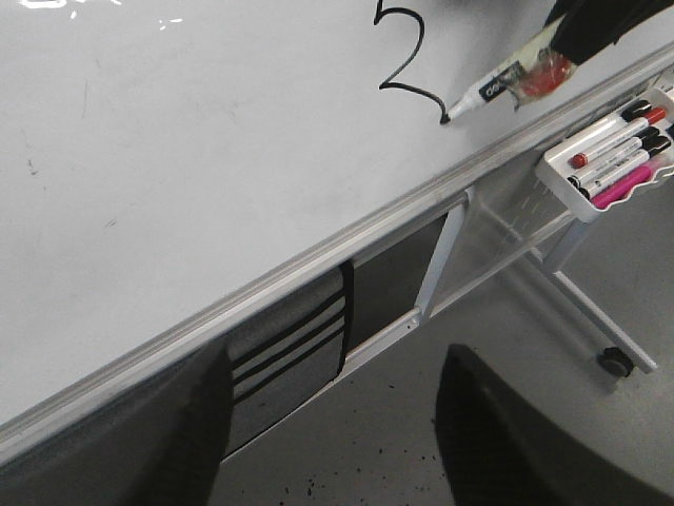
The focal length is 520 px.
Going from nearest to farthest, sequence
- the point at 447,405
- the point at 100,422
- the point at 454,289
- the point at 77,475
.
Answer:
the point at 77,475 → the point at 447,405 → the point at 100,422 → the point at 454,289

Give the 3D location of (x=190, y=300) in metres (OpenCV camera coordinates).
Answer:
(-0.080, 0.037, 0.282)

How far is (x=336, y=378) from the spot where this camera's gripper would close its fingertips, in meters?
0.586

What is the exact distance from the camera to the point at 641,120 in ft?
1.940

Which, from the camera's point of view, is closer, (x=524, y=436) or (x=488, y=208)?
(x=524, y=436)

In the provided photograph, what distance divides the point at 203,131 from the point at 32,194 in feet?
0.260

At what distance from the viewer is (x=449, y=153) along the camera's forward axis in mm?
346

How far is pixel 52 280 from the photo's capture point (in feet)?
0.790

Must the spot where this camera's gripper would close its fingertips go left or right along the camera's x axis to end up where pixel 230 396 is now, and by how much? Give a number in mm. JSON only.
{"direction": "left", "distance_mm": 22}

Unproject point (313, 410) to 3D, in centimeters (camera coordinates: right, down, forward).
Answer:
(-4.9, 36.2, 105.5)

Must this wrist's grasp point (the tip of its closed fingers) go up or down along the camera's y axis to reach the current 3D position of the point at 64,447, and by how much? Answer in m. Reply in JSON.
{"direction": "down", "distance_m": 0.114}

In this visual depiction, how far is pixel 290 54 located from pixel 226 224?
9.4cm

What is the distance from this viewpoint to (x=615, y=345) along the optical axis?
3.805 feet

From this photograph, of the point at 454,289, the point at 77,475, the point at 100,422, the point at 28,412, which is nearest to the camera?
the point at 77,475

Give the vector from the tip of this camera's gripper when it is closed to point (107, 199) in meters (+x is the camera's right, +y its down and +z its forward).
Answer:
(-0.106, -0.048, 0.126)

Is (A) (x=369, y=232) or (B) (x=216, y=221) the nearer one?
(B) (x=216, y=221)

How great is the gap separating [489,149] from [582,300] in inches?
35.39

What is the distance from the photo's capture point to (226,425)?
106 mm

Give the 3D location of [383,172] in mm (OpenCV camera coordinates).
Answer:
(29, -37, 322)

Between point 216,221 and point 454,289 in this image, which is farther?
point 454,289

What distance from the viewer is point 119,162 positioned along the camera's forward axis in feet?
0.786

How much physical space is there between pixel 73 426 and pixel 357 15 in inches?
10.40

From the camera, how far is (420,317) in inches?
28.19

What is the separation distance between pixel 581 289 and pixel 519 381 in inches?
11.44

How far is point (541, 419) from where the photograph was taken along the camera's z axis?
84mm

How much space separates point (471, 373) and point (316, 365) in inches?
18.37

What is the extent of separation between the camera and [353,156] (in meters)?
0.307
